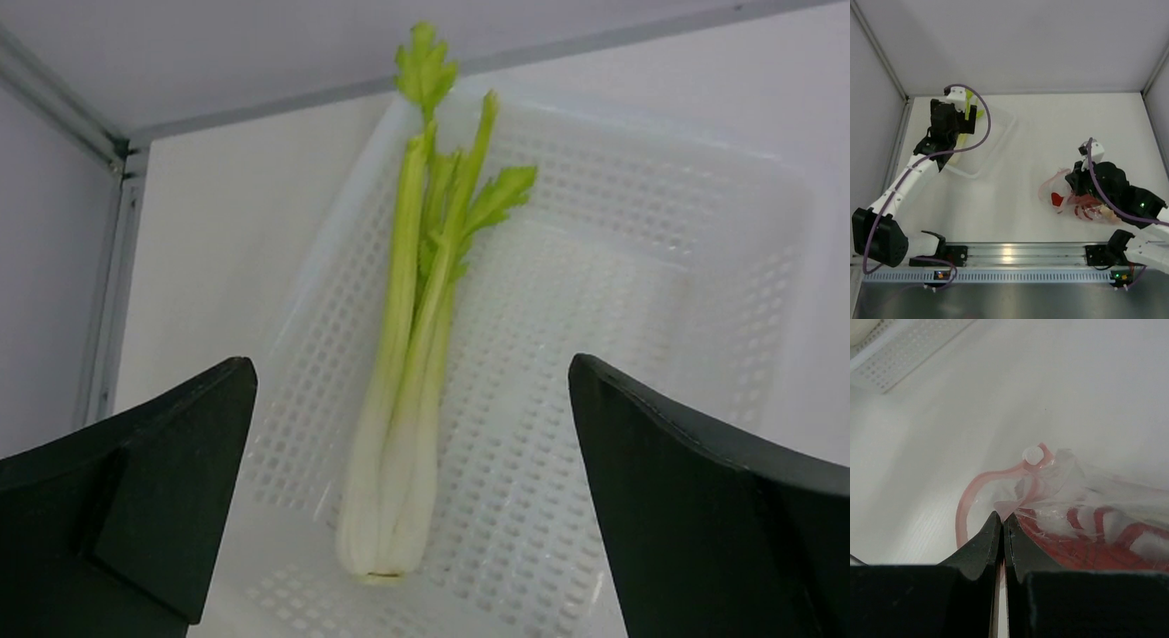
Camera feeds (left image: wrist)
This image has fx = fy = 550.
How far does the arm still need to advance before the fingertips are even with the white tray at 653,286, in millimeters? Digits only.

175

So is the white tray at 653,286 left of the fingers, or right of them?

right

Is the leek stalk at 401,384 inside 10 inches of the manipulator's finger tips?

Yes.

